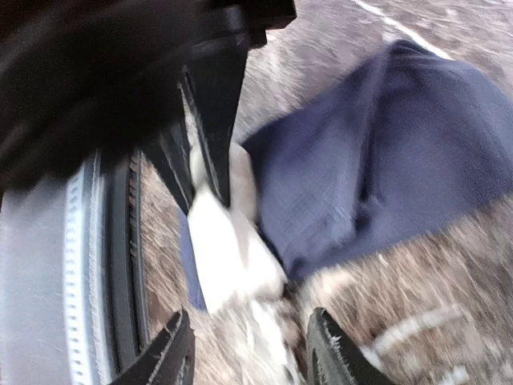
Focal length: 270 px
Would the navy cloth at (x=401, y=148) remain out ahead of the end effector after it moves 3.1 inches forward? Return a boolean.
false
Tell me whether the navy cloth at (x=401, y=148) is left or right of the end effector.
My answer: right.
